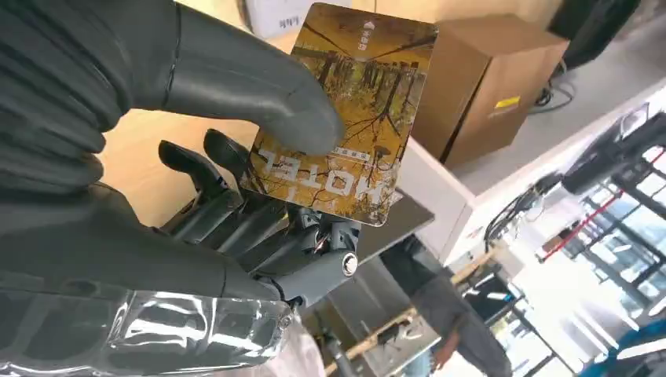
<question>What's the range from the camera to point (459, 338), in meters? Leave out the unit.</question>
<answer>2.024</answer>
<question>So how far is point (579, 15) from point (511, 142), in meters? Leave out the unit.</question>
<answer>0.298</answer>
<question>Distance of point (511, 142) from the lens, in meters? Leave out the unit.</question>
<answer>0.736</answer>
